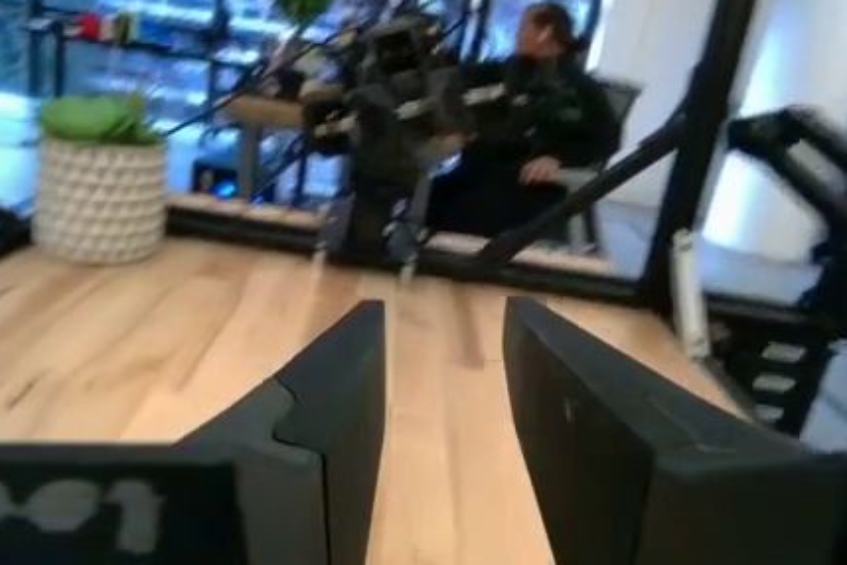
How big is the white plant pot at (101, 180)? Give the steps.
Actual size ≈ 12.4 cm
Edge pixels: (97, 264), (103, 145)
Size in pixels = √((103 − 97)² + (264 − 145)²) = 119 px
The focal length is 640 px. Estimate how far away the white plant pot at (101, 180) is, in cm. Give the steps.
Depth = focal length × actual size ÷ size in pixels = 640 × 12.4 ÷ 119 = 66.7 cm
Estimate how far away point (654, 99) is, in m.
4.161
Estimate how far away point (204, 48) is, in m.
4.044
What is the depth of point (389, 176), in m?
0.749
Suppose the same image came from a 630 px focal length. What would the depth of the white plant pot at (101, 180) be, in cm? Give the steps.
Depth = focal length × actual size ÷ size in pixels = 630 × 12.4 ÷ 119 = 65.6 cm
